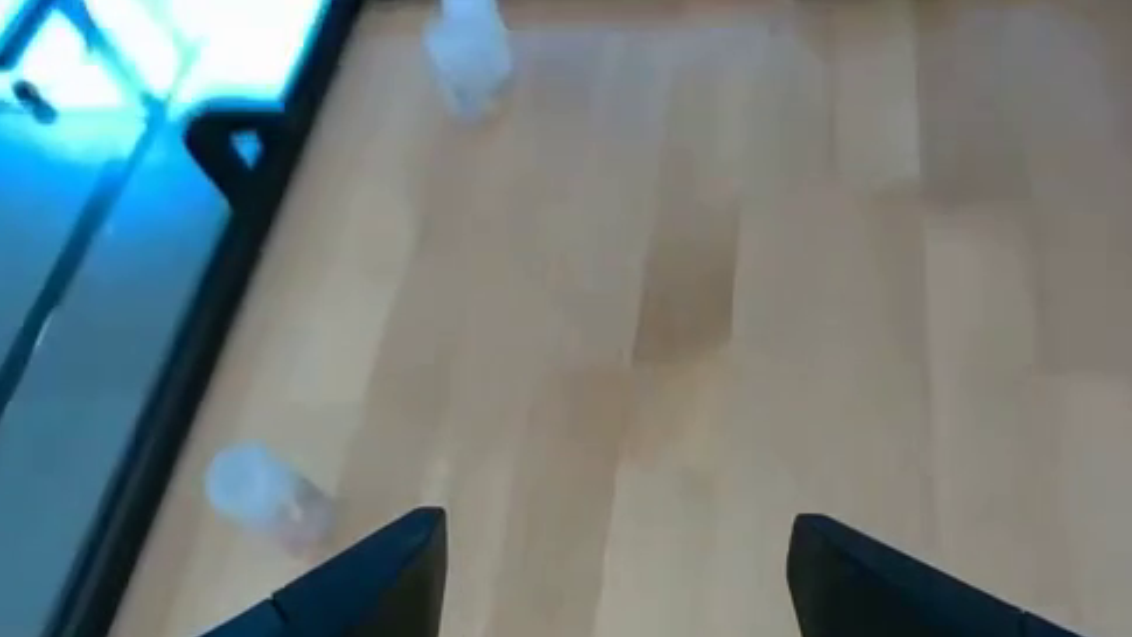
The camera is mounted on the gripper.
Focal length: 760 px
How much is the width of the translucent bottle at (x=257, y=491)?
About 3.2 cm
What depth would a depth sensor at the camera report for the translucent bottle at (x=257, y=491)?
About 33.0 cm
